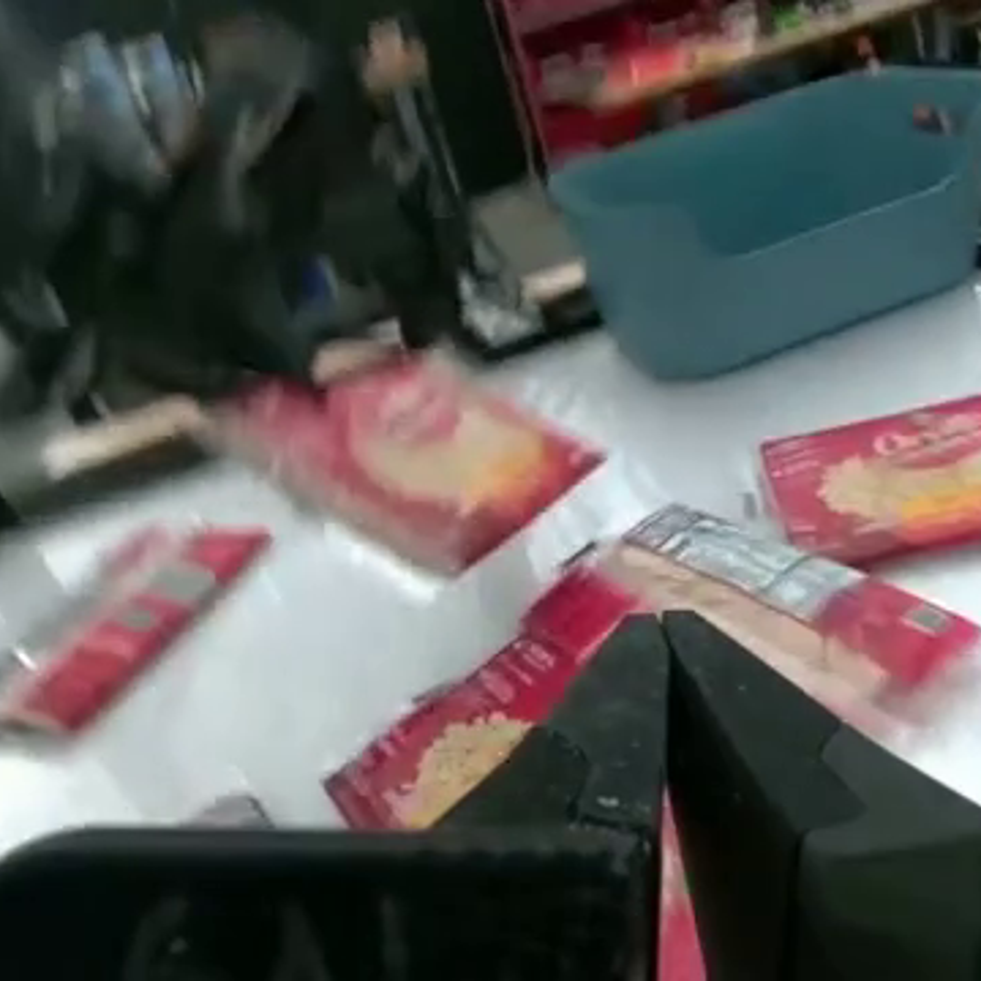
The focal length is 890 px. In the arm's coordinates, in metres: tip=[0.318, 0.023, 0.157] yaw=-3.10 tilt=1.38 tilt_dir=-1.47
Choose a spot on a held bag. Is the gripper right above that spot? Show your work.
Held bag: pixel (415, 450)
Going straight down, the gripper lands: below the image
Gap right in the image ~ -0.087 m
Gap up in the image ~ 0.199 m
Image right, in the arm's axes = (cos(yaw), sin(yaw)) = (cos(-3.10), sin(-3.10)) = (-0.999, -0.042)
Image up, in the arm's axes = (-sin(yaw), cos(yaw)) = (0.042, -0.999)
Move = gap right * image right + gap up * image up = -0.087 * (-0.999, -0.042) + 0.199 * (0.042, -0.999) = (0.095, -0.195) m
Goal = tip + move = (0.318, 0.023) + (0.095, -0.195) = (0.413, -0.172) m
Distance to move = sqrt(0.095**2 + (-0.195)**2) = 0.217 m
Lined up (within 0.02 m)? 0.217 >= 0.02, so no
